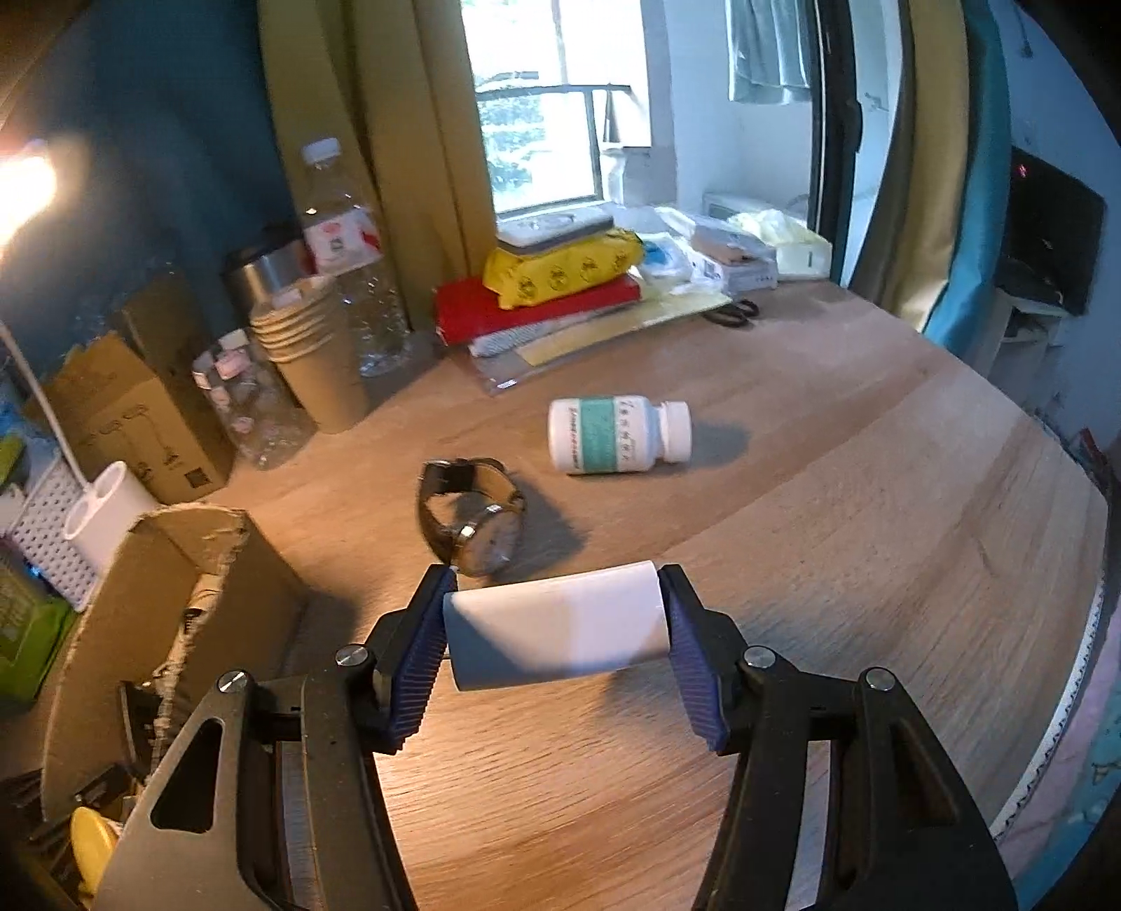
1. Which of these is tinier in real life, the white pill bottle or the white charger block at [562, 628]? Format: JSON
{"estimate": "white charger block"}
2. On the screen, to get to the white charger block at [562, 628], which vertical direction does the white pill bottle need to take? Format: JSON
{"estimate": "down"}
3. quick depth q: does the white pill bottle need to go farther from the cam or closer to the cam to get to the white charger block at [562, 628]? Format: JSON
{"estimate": "closer"}
